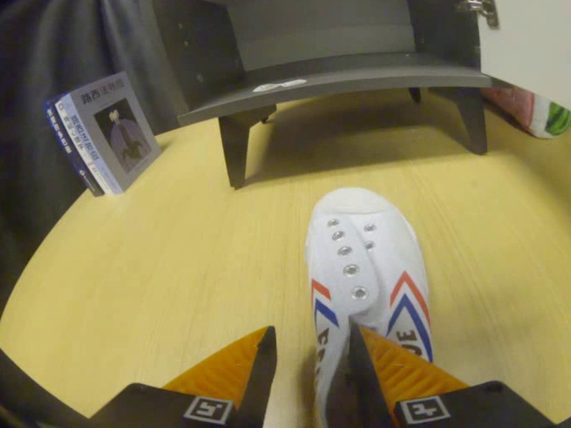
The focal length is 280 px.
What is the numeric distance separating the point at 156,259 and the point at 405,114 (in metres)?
0.485

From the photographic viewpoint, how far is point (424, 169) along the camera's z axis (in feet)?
1.016

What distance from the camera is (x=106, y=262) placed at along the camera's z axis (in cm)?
33.3

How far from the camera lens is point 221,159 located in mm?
465

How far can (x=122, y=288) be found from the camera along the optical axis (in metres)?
0.284

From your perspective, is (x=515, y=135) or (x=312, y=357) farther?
(x=515, y=135)

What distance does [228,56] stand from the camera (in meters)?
0.394

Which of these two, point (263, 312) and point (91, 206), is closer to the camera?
point (263, 312)

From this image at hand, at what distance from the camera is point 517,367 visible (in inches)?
4.41

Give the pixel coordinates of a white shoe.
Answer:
[366, 272]

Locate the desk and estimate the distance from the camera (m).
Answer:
[155, 281], 0.278 m

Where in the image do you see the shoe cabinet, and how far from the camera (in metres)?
(316, 36), 0.434 metres

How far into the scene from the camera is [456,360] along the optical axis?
0.139 metres

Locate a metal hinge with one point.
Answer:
(480, 5)

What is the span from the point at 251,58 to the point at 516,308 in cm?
59.6

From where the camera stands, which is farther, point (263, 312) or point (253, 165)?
point (253, 165)

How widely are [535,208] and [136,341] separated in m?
0.452

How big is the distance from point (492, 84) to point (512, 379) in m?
0.325

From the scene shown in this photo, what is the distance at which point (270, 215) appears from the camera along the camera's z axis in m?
0.314

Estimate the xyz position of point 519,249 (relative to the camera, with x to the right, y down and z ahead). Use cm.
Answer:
(21.2, 3.6, 18.6)

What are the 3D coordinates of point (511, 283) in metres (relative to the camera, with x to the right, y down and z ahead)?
(0.185, 0.065, 0.166)
